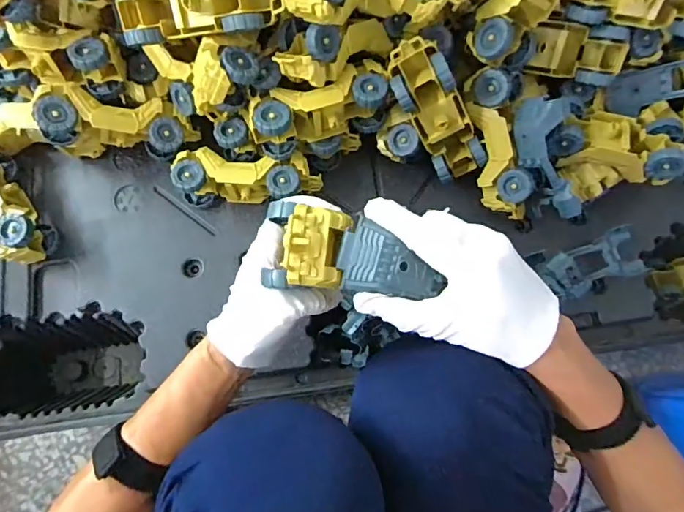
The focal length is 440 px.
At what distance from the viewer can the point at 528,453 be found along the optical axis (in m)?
0.283

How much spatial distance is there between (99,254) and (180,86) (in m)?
0.232

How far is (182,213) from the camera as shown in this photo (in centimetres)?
56.4

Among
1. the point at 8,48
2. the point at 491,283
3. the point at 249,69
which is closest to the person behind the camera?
the point at 491,283

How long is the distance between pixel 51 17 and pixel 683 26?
710 millimetres

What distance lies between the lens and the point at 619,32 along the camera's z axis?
0.474 metres

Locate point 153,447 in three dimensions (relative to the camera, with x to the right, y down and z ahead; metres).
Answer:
(-0.136, 0.138, 0.319)

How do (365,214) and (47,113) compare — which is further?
(47,113)

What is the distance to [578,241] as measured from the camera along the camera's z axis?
22.20 inches

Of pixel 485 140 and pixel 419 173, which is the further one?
pixel 419 173

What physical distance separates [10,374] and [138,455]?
399mm

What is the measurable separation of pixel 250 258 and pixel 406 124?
27.9 cm

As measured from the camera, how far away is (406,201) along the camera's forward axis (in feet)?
1.879

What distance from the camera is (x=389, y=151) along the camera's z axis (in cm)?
53.3

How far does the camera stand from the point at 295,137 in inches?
20.24

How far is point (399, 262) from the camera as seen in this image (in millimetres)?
291

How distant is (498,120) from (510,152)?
3.8cm

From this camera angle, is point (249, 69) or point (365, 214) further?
point (249, 69)

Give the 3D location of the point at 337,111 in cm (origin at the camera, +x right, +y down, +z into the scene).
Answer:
(-0.5, -16.2, 49.6)

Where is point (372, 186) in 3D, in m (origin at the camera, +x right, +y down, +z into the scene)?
(0.040, -0.091, 0.576)

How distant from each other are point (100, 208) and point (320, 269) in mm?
407

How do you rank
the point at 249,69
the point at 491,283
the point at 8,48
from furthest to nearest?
the point at 8,48
the point at 249,69
the point at 491,283

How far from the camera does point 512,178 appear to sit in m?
0.500
